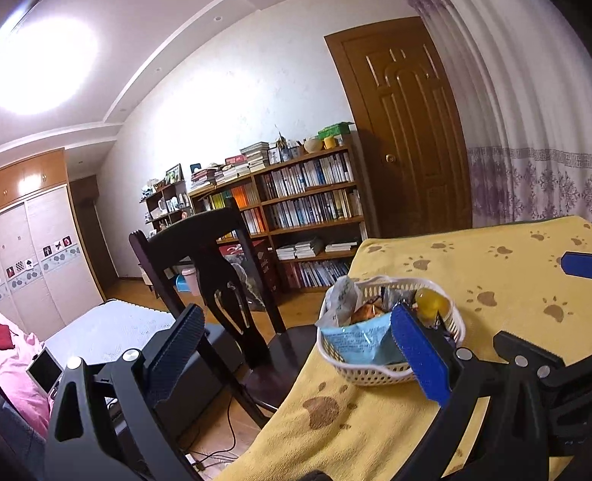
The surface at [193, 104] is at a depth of 7 feet.
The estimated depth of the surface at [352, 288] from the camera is 1 foot.
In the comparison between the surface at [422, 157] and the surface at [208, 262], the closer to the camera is the surface at [208, 262].
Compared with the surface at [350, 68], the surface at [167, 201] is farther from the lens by 4 feet.
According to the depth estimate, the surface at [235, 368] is 4 feet from the camera.
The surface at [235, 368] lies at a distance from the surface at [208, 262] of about 3 feet.
